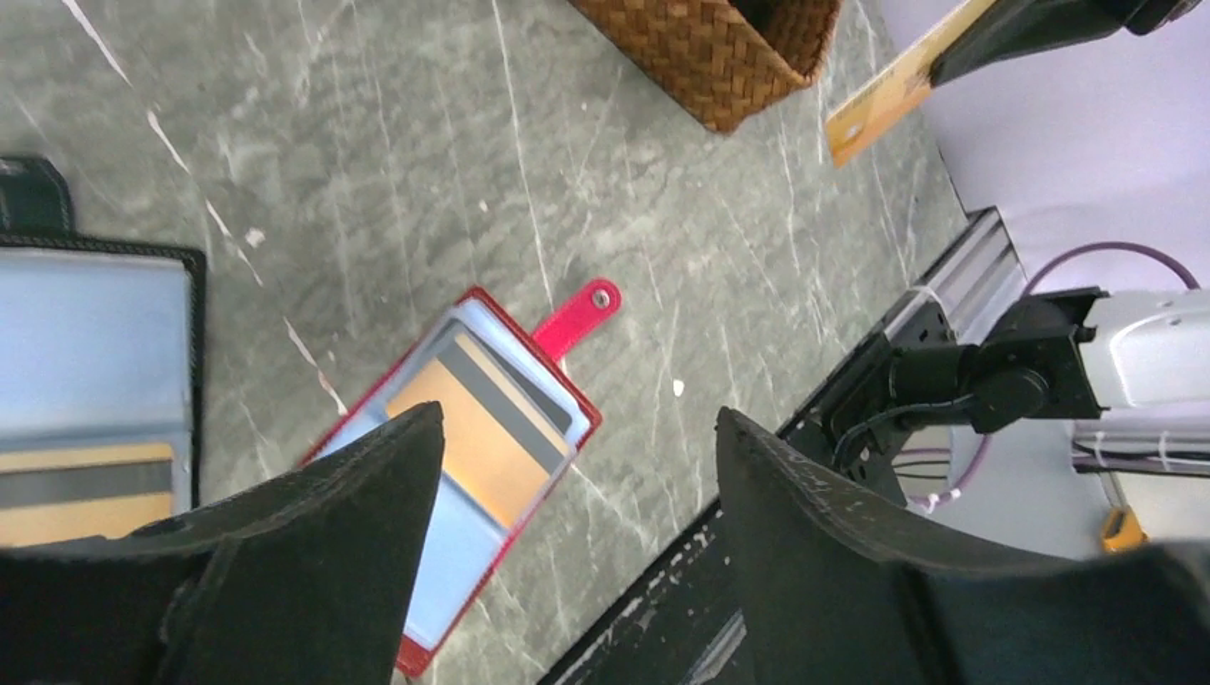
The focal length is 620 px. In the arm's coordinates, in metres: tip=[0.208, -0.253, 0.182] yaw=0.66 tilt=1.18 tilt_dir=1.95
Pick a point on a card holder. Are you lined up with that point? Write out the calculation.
Card holder: at (103, 298)
Spot straight below the gripper: (388, 445)
Offset right in the picture ≈ -0.112 m
Offset up in the picture ≈ 0.049 m
Picture right, in the arm's axes = (cos(yaw), sin(yaw)) = (cos(0.66), sin(0.66)) = (0.790, 0.613)
Picture up, in the arm's axes = (-sin(yaw), cos(yaw)) = (-0.613, 0.790)
Move = offset right * picture right + offset up * picture up = -0.112 * (0.790, 0.613) + 0.049 * (-0.613, 0.790) = (-0.119, -0.030) m
Goal = tip + move = (0.208, -0.253) + (-0.119, -0.030) = (0.089, -0.283) m
Distance to move = sqrt((-0.119)^2 + (-0.030)^2) = 0.123 m
Lined up (within 0.02 m)? 0.123 >= 0.02, so no
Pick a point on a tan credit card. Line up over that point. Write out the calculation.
Tan credit card: at (892, 93)
Spot straight below the gripper: (388, 445)
Offset right in the picture ≈ 0.132 m
Offset up in the picture ≈ 0.133 m
Picture right, in the arm's axes = (cos(yaw), sin(yaw)) = (cos(0.66), sin(0.66)) = (0.790, 0.613)
Picture up, in the arm's axes = (-sin(yaw), cos(yaw)) = (-0.613, 0.790)
Move = offset right * picture right + offset up * picture up = 0.132 * (0.790, 0.613) + 0.133 * (-0.613, 0.790) = (0.023, 0.186) m
Goal = tip + move = (0.208, -0.253) + (0.023, 0.186) = (0.231, -0.067) m
Distance to move = sqrt(0.023^2 + 0.186^2) = 0.187 m
Lined up before moving (within 0.02 m)? 0.187 >= 0.02, so no
